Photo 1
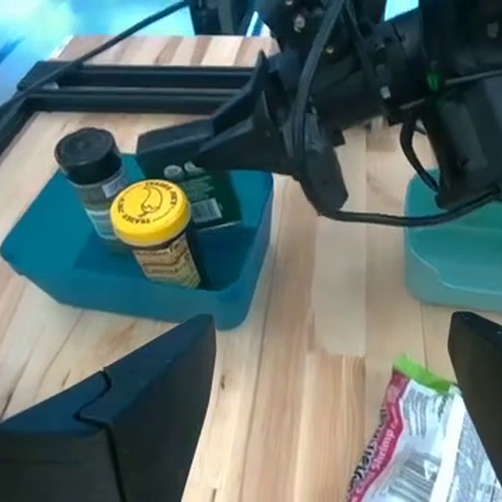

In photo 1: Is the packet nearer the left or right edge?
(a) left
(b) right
b
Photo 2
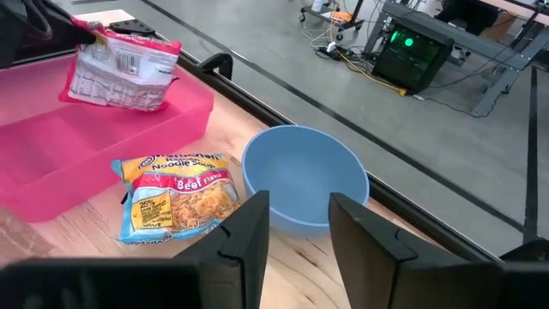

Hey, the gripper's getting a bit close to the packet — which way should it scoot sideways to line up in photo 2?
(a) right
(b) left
b
